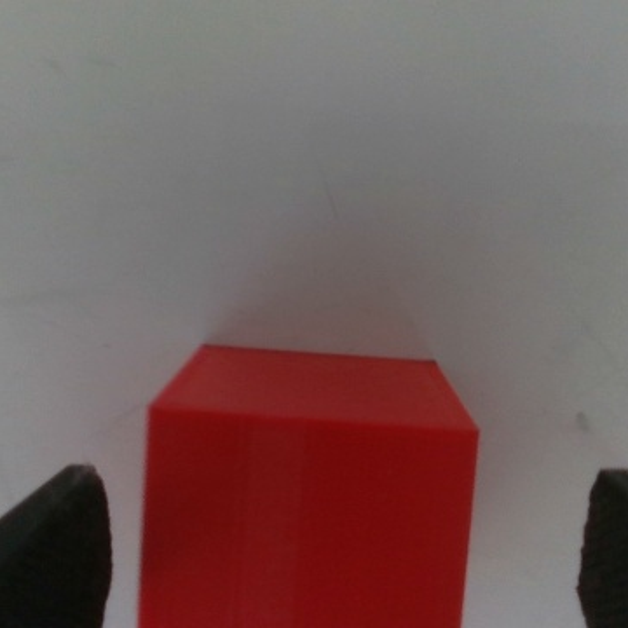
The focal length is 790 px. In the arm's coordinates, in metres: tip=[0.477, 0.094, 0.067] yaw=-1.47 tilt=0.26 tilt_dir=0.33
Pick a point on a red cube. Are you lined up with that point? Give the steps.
Red cube: pixel (307, 489)
Where the gripper would land: (348, 524)
Gap right in the image: about -0.005 m
Gap up in the image: about 0.006 m
Image right, in the arm's axes = (cos(yaw), sin(yaw)) = (cos(-1.47), sin(-1.47)) = (0.101, -0.995)
Image up, in the arm's axes = (-sin(yaw), cos(yaw)) = (0.995, 0.101)
Move = gap right * image right + gap up * image up = -0.005 * (0.101, -0.995) + 0.006 * (0.995, 0.101) = (0.005, 0.006) m
Goal = tip + move = (0.477, 0.094) + (0.005, 0.006) = (0.482, 0.100) m
Length of the move = sqrt(0.005^2 + 0.006^2) = 0.008 m
Lined up (within 0.02 m)? 0.008 < 0.02, so yes
